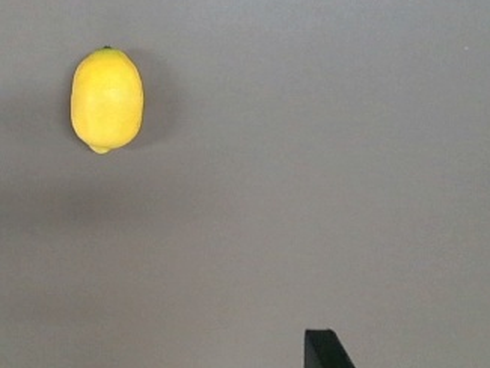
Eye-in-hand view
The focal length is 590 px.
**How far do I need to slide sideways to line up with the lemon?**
left by 3.6 cm

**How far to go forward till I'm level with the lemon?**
approximately 31.6 cm

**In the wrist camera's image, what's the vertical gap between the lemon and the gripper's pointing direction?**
up by 5.5 cm

